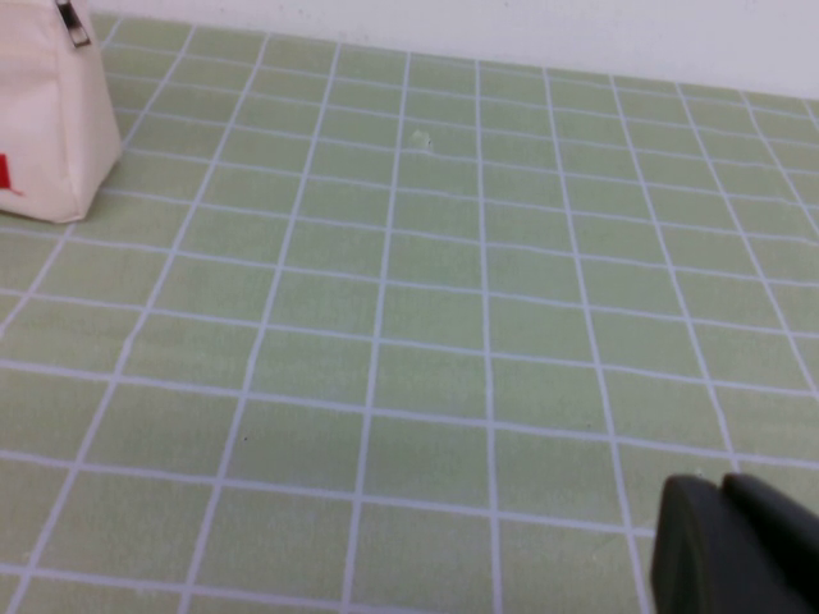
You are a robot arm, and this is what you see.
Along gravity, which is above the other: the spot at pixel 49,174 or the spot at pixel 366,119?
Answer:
The spot at pixel 49,174
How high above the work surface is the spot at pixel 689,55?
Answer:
2.6 centimetres
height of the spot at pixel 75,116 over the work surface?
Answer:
5.6 centimetres
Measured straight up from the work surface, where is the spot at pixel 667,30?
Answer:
4.3 centimetres
